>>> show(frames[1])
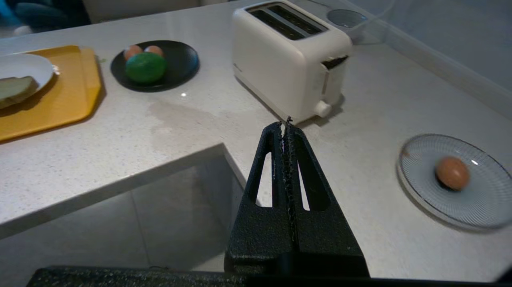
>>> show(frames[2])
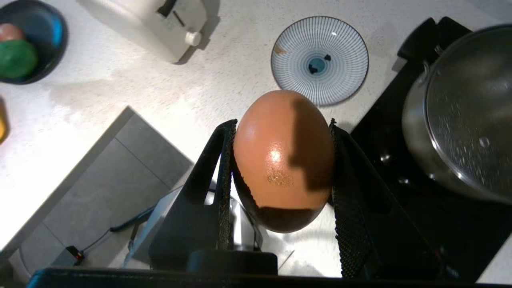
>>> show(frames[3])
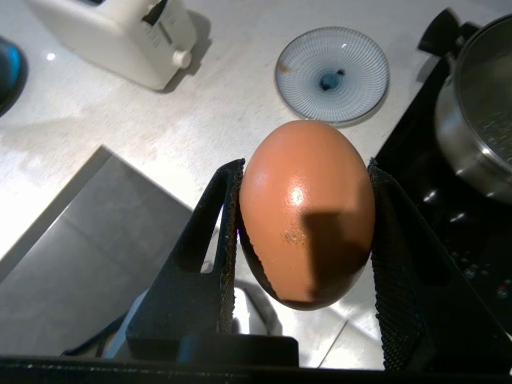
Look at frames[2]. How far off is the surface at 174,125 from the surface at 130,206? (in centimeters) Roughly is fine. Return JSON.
{"result_cm": 106}

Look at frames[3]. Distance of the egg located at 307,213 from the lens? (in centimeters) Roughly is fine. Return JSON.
{"result_cm": 9}

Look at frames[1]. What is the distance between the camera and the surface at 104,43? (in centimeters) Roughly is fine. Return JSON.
{"result_cm": 67}

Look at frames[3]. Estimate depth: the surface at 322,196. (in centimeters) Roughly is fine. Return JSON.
{"result_cm": 9}

